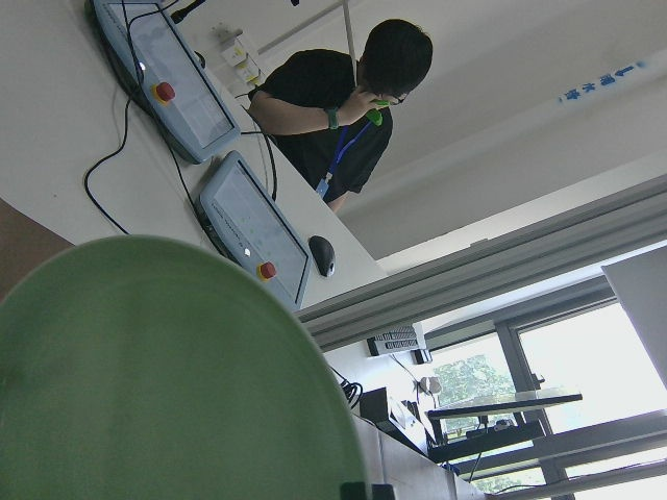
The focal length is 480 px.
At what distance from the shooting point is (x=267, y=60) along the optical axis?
2.385m

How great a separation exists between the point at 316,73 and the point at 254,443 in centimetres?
137.1

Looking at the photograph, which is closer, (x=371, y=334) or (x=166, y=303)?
(x=166, y=303)

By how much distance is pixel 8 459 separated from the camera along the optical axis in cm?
18.8

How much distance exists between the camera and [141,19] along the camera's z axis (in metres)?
0.826

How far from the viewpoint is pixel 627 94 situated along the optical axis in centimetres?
224.8

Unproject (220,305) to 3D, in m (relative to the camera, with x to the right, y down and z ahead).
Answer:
(-0.046, 0.022, 0.198)

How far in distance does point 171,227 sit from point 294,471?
24.26 inches

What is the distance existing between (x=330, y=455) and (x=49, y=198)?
20.58 inches

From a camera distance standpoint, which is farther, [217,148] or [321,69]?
[321,69]

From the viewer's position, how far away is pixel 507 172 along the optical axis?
240.7 cm

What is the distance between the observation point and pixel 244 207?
911 millimetres

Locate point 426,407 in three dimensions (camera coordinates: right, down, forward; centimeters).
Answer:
(29.5, 49.4, 153.3)

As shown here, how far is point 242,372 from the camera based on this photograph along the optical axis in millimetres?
195

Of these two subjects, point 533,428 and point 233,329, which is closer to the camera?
point 233,329

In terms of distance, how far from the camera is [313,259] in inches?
46.23

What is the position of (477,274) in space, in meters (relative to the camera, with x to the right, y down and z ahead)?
(0.140, 0.022, 0.470)

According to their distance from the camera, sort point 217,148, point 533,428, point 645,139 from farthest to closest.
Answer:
1. point 645,139
2. point 533,428
3. point 217,148

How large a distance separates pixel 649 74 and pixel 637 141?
317mm

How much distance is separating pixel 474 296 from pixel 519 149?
84.56 inches

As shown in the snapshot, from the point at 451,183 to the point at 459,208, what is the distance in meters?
0.158

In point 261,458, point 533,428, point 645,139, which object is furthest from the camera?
point 645,139

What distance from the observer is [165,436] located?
0.626 feet
